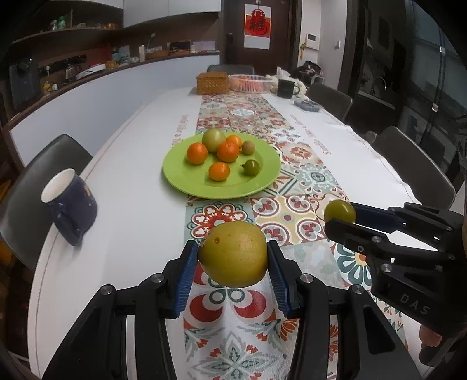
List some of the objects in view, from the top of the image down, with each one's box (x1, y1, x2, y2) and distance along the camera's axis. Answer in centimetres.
1. gray chair: [207, 64, 255, 75]; 110.5 cm
2. brown woven basket: [197, 72, 229, 95]; 74.2 cm
3. pink plastic basket: [229, 74, 272, 93]; 79.9 cm
4. black mug: [277, 79, 300, 99]; 75.8 cm
5. gray chair: [306, 82, 353, 122]; 66.1 cm
6. green plate: [163, 132, 281, 199]; 30.4 cm
7. orange tangerine: [226, 135, 243, 147]; 35.9 cm
8. small brown fruit: [242, 141, 255, 155]; 35.1 cm
9. orange tangerine: [217, 141, 240, 163]; 32.4 cm
10. orange tangerine: [187, 143, 208, 165]; 31.6 cm
11. orange tangerine: [209, 162, 230, 181]; 29.0 cm

